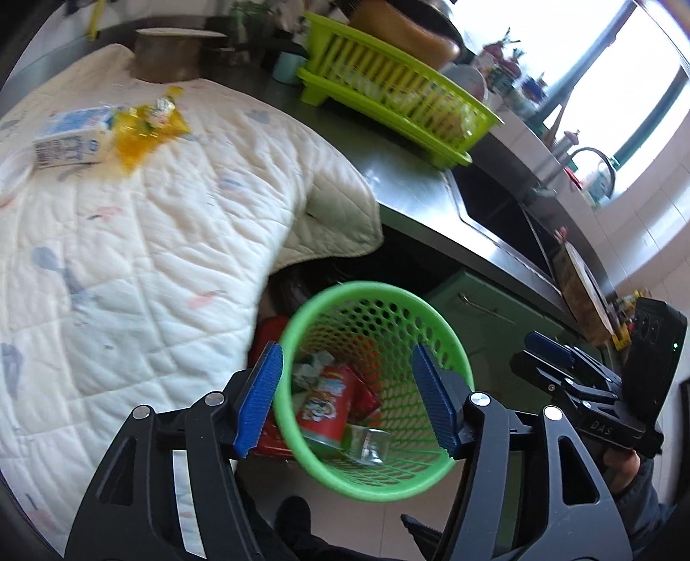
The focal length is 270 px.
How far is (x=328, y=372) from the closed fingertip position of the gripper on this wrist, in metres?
0.266

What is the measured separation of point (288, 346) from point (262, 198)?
0.144 metres

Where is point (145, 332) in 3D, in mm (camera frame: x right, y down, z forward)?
(-131, 35, 134)

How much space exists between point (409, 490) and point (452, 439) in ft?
0.761

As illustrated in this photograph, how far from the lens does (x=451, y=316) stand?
21.91 inches

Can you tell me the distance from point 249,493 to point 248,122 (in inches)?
38.17

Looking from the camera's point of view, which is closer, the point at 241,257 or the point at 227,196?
the point at 241,257

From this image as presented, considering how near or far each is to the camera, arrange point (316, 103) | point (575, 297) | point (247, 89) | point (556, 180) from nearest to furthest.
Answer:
point (247, 89), point (316, 103), point (575, 297), point (556, 180)

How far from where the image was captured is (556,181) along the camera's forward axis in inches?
29.15

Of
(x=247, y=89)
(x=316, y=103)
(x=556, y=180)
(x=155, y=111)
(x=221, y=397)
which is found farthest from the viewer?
(x=556, y=180)

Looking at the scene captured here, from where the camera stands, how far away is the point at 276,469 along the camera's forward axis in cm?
69.4

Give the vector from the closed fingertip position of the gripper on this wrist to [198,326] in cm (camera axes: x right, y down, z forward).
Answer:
(-9.9, -0.3, 2.5)

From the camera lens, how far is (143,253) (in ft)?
0.515

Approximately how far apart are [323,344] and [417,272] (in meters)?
0.219

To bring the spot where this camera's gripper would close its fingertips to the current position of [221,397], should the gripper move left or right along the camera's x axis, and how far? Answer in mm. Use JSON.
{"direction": "left", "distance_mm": 40}

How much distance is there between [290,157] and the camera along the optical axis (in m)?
0.283

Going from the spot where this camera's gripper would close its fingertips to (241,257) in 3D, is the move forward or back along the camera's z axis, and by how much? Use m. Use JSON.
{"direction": "forward", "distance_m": 0.068}

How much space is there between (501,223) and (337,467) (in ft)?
2.911

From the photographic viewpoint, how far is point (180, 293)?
0.159 metres

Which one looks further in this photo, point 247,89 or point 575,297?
point 575,297

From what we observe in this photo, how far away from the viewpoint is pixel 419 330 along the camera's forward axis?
1.252 feet

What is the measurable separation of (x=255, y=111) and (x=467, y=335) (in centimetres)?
68.0

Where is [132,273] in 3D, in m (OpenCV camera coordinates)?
(-0.156, -0.004, 0.146)

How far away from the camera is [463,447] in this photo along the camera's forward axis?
6.0 centimetres

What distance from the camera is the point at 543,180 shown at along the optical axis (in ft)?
2.489

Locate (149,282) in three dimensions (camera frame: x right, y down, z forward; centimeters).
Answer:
(-14.0, 0.3, 15.0)
